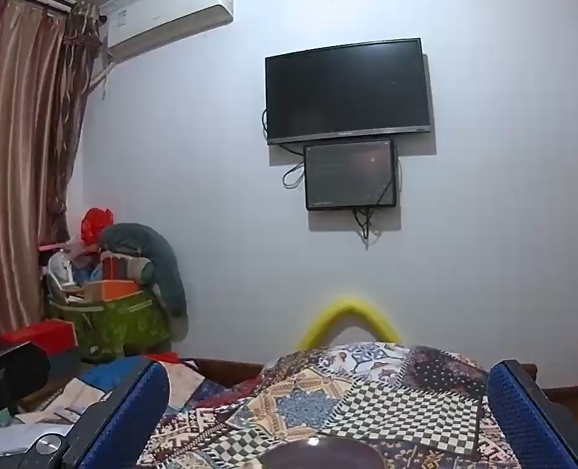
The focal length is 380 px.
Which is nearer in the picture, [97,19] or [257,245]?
[257,245]

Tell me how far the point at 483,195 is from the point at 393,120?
1.646ft

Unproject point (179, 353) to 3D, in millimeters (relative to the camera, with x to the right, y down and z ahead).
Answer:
(-632, 662, 2028)

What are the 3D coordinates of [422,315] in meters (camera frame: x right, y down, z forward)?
(0.590, 0.360, 1.593)

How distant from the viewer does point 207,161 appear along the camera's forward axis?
1904mm

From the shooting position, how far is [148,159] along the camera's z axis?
80.23 inches

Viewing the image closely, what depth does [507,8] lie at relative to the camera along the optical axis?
4.423 ft

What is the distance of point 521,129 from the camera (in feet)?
4.551

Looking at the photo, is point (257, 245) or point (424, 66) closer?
point (424, 66)

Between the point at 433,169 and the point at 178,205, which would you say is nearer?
the point at 433,169

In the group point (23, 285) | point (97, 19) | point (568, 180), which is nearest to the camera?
point (568, 180)

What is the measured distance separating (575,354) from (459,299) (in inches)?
26.70

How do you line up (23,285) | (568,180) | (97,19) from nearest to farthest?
(568,180) < (23,285) < (97,19)

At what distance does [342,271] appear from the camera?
1.705 meters

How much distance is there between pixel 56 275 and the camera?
1.819 metres

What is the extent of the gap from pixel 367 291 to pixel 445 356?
831mm

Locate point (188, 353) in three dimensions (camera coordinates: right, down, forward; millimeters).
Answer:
(-575, 658, 2011)

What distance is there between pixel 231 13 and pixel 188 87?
46.6 centimetres

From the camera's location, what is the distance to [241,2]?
1802 mm

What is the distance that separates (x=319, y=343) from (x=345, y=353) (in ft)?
3.006

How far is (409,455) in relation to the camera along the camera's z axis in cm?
49.3

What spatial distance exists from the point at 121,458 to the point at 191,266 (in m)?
1.946

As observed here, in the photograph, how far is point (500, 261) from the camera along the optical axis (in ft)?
4.783
